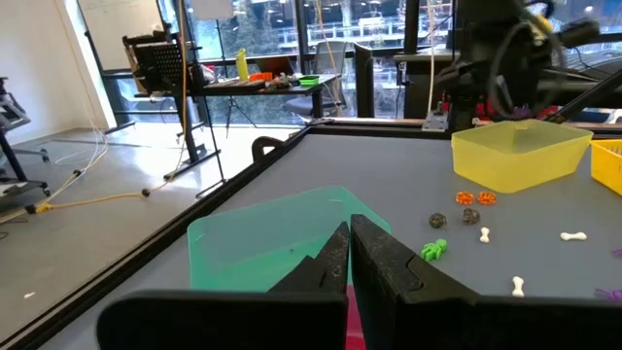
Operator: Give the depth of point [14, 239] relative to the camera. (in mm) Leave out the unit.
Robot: 2051
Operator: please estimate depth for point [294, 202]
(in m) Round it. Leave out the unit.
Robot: 0.38
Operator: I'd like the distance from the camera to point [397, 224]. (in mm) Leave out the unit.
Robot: 420
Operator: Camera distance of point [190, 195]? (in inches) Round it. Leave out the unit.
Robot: 96
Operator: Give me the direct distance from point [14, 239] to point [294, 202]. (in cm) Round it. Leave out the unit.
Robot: 260
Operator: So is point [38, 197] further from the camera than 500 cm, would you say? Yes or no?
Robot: no
